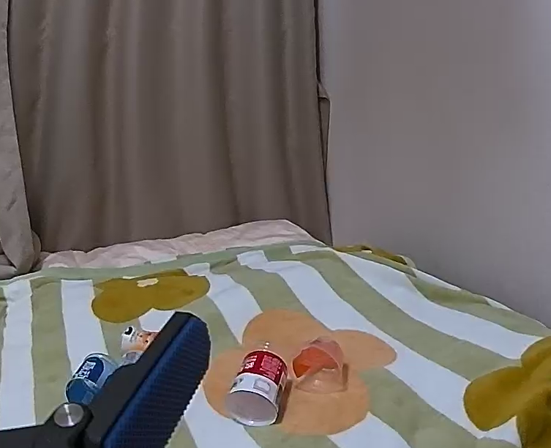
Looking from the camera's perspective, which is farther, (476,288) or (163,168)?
(163,168)

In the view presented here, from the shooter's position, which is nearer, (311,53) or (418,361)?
(418,361)

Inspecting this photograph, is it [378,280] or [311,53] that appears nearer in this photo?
[378,280]

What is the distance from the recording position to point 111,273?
37.41 inches

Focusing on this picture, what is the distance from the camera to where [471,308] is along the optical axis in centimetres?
68.5

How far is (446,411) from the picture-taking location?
0.488 m

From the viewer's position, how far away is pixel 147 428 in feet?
0.298

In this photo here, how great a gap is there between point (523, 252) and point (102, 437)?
89.0 centimetres

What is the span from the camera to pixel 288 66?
1.312m

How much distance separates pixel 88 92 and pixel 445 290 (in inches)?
39.12

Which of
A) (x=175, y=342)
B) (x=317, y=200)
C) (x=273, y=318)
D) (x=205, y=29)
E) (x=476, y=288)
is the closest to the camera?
(x=175, y=342)

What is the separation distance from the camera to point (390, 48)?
103.0cm

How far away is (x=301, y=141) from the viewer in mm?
1370

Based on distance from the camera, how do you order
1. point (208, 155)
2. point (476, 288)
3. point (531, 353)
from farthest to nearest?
point (208, 155) → point (476, 288) → point (531, 353)

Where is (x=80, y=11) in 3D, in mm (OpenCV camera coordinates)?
(-544, -521, 1011)

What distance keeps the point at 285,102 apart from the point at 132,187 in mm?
523

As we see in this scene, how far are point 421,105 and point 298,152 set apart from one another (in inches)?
19.23

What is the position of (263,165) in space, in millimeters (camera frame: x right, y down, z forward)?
(-37, -174, 1366)

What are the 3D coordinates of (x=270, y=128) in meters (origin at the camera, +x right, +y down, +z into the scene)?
(-0.020, -0.283, 1.334)

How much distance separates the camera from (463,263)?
3.133ft

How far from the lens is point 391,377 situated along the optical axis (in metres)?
0.565

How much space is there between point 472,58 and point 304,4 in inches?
24.92

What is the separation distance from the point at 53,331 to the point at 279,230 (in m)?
0.728
